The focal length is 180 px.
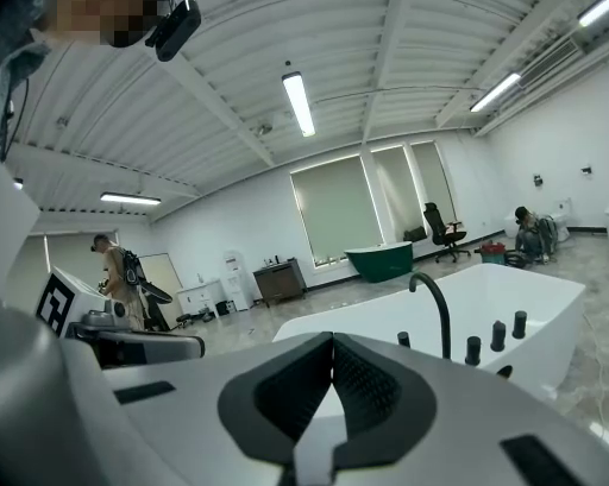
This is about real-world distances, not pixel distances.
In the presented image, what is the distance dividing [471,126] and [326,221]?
173.34 inches

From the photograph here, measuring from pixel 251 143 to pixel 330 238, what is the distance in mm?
2495

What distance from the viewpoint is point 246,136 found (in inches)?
101.77

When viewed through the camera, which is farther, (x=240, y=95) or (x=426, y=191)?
(x=426, y=191)

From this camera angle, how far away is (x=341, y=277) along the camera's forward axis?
154.56 inches

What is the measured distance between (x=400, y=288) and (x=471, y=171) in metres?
3.566

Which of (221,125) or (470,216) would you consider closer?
(221,125)

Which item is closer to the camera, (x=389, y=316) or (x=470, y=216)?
(x=389, y=316)

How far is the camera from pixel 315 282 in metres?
4.000

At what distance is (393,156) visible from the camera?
366.6 cm

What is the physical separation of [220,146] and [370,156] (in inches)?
122.98

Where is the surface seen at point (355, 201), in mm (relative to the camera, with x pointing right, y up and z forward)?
(1138, 957, 3915)

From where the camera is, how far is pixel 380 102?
2.474m

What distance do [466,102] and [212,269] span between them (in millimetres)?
6649

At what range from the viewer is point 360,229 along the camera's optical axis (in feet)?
12.936

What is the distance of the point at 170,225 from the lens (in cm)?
450.9

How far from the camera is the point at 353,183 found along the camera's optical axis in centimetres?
389.2

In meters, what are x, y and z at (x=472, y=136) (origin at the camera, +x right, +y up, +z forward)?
(4.161, 2.787, 2.954)

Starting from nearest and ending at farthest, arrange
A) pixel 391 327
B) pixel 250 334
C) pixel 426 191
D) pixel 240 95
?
pixel 391 327, pixel 240 95, pixel 250 334, pixel 426 191

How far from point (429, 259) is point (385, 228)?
1.213 meters

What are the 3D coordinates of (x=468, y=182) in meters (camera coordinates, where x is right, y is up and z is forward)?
(3.868, 1.495, 3.134)

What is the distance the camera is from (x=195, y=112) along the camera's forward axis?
6.278ft

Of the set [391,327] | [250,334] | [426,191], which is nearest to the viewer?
[391,327]
